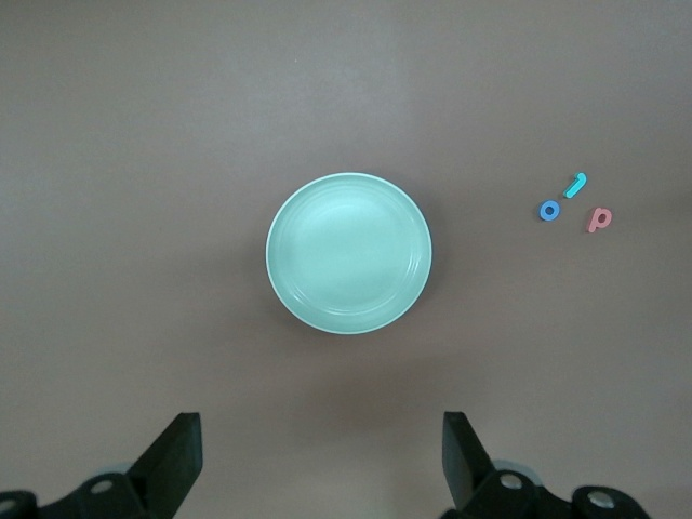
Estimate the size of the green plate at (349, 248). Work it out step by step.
Physical span ≈ 19.7 cm
Edges: (266, 253), (430, 253)
Apparent span = 430 - 266 = 164 px
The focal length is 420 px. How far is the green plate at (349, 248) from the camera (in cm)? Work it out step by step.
Depth = focal length · physical span / apparent span = 420 · 19.7 / 164 = 50.5 cm
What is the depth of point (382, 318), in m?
0.526
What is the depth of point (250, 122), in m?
0.481
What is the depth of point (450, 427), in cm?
14.1
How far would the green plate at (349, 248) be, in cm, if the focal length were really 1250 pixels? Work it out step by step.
Depth = focal length · physical span / apparent span = 1250 · 19.7 / 164 = 150.2 cm
